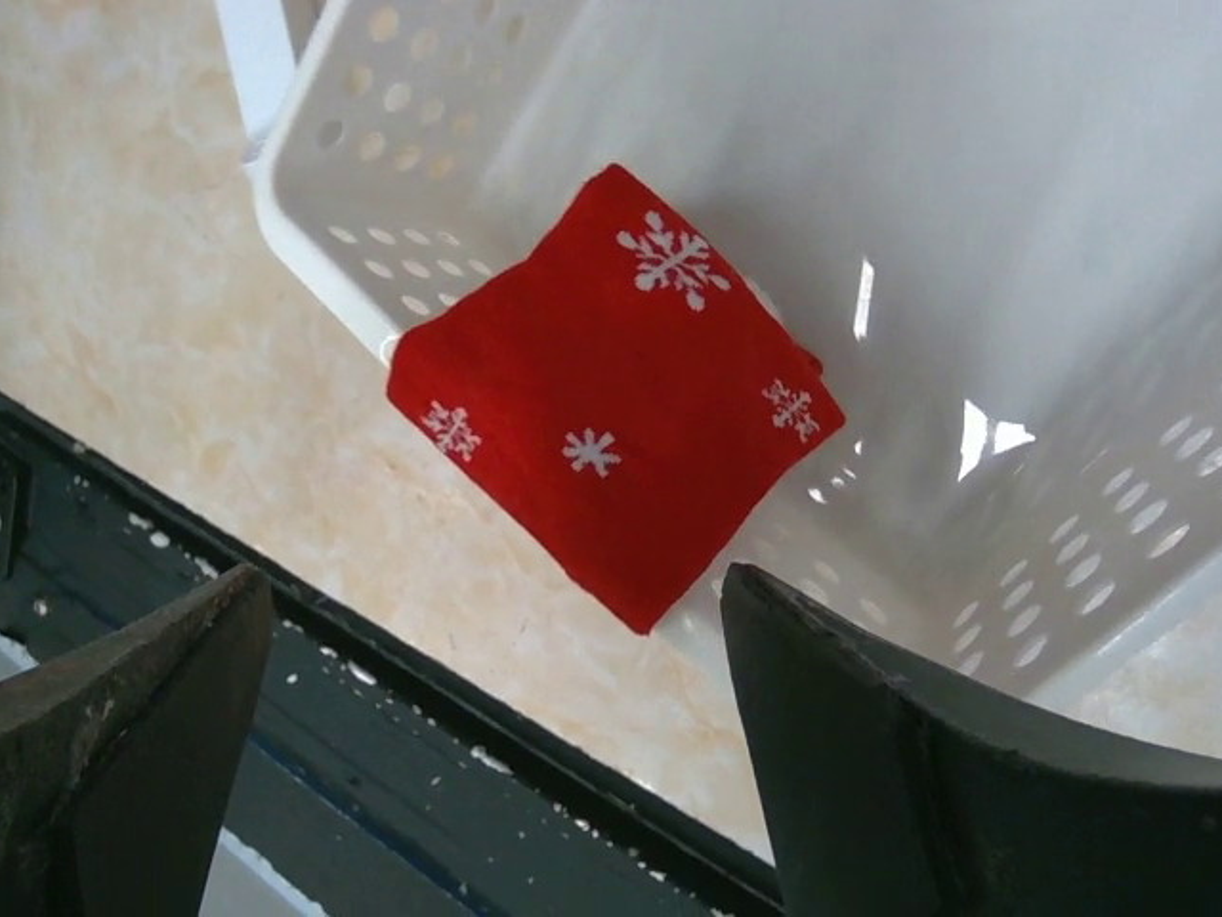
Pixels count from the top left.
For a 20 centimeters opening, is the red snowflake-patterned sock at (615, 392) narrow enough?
Yes.

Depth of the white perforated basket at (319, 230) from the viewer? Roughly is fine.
21 centimeters.

